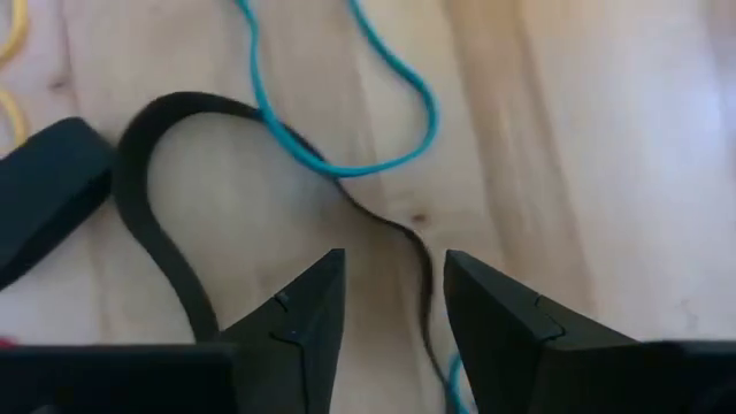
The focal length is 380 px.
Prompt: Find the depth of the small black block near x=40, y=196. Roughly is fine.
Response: ~10 cm.

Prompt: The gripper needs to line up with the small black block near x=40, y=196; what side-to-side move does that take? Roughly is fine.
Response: Left 10 cm.

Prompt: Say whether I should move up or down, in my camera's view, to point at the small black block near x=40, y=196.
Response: Up.

